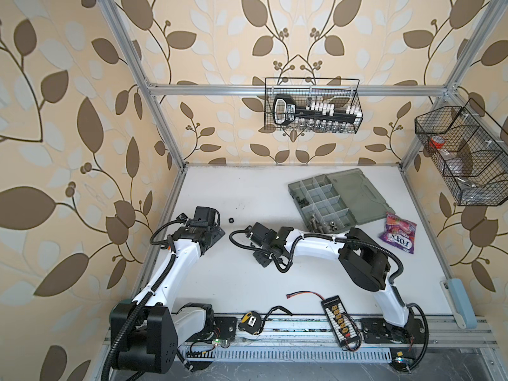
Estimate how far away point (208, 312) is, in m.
0.676
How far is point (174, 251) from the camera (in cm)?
52.0
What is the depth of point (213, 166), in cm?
123.3
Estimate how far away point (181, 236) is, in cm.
58.9
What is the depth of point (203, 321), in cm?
63.7
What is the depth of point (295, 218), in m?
1.022
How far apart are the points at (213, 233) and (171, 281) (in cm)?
31.3
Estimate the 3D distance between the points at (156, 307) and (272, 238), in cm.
35.0
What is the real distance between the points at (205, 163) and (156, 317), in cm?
96.4
